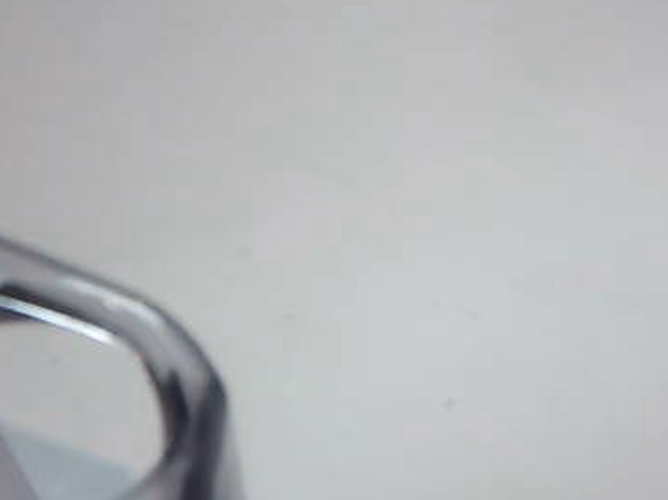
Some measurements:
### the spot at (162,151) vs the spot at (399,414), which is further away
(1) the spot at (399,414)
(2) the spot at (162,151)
2

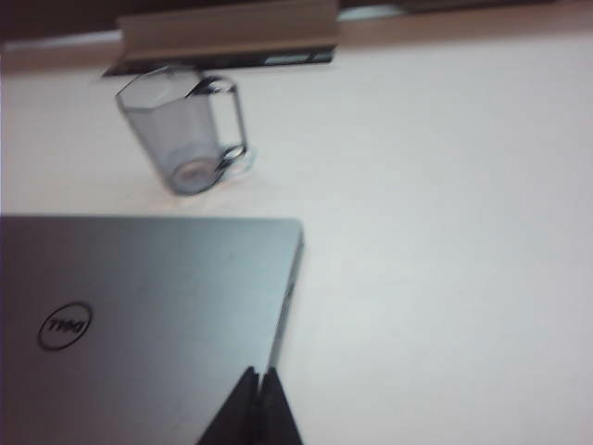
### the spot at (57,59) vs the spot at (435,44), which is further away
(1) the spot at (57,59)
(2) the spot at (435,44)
1

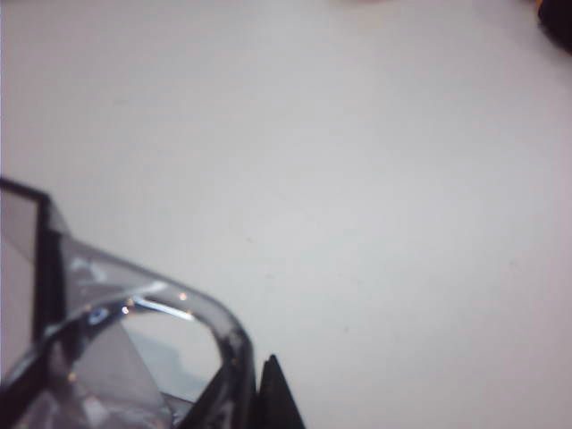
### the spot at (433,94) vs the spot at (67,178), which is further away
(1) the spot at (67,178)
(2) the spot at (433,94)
2

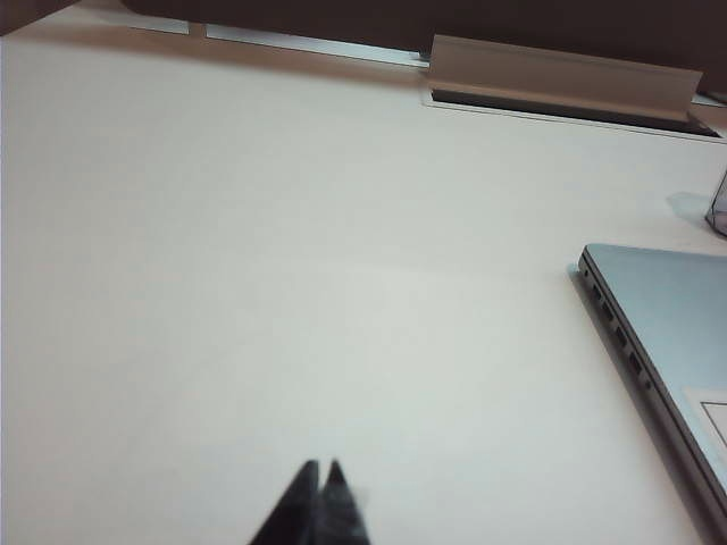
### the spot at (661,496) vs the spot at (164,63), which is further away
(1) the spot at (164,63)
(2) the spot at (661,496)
1

